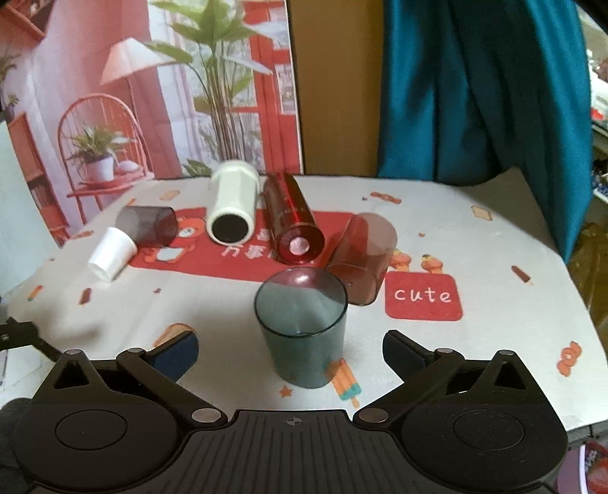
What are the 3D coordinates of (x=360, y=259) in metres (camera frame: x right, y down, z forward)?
(0.067, -0.005, 0.280)

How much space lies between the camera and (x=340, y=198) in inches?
19.63

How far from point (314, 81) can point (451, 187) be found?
1.344ft

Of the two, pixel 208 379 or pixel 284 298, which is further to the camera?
pixel 208 379

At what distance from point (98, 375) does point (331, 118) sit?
69.5 centimetres

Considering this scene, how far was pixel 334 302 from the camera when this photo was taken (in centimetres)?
20.8

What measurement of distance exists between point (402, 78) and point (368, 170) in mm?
245

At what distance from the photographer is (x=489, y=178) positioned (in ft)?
1.57

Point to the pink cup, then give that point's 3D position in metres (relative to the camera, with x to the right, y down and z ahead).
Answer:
(363, 258), at (0.070, -0.006, 0.281)

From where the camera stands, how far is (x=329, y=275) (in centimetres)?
21.6

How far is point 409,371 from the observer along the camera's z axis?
101mm

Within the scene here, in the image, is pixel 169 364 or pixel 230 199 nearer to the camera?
pixel 169 364

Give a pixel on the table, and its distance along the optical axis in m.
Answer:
(494, 342), 0.242 m

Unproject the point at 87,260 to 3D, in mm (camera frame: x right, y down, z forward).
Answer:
(-386, -9, 427)

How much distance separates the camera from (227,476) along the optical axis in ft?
0.12

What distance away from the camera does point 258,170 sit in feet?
2.68

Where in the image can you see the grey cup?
[302, 327]

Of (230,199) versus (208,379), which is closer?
(208,379)

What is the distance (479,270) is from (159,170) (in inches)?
36.32

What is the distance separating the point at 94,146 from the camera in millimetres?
748
